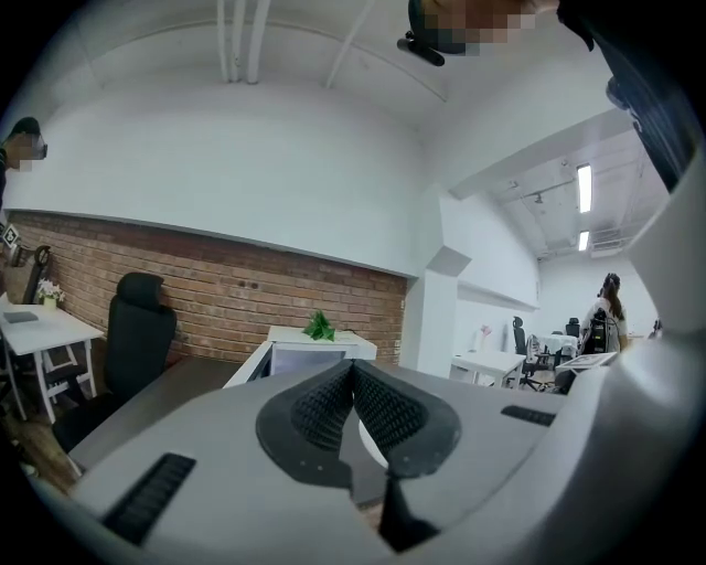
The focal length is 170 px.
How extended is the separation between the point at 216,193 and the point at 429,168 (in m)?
1.74

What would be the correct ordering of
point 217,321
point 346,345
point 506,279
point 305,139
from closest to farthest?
1. point 346,345
2. point 217,321
3. point 305,139
4. point 506,279

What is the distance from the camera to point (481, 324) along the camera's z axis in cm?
187.0

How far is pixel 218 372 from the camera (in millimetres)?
566

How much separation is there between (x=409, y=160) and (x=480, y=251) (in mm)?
1375

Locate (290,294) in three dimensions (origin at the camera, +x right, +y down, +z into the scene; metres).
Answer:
(-0.356, 0.076, 0.909)

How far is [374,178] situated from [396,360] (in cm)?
137.7

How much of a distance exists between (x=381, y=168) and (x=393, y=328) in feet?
4.08

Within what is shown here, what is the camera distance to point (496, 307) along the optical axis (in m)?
2.18

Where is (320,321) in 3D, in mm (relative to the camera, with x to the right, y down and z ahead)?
(-137, 170, 672)

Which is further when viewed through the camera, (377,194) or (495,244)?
(495,244)

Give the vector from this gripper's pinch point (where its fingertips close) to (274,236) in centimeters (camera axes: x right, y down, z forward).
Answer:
(-40.3, -27.3, 66.0)

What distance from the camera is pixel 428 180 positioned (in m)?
1.37

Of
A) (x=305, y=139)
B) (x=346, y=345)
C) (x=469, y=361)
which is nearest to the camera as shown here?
(x=346, y=345)

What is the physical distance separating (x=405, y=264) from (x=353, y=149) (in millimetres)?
945

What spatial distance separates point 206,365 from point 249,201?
836 millimetres

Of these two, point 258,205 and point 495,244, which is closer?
point 258,205

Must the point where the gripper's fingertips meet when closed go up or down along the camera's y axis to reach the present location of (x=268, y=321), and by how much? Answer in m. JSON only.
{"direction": "down", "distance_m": 0.170}

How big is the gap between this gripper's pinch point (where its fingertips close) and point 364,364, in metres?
0.01

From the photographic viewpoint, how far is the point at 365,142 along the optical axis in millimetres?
1122

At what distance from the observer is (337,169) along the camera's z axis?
0.97 meters

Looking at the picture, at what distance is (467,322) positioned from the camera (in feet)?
5.58

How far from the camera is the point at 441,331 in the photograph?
3.777 feet

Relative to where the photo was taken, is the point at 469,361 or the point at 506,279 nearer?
the point at 469,361

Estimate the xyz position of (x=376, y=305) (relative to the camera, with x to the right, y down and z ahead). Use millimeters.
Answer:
(164, 173, 1157)

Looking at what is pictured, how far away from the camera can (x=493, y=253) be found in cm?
199.8

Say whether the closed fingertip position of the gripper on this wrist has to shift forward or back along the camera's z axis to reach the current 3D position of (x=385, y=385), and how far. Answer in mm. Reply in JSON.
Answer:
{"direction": "back", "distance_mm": 34}
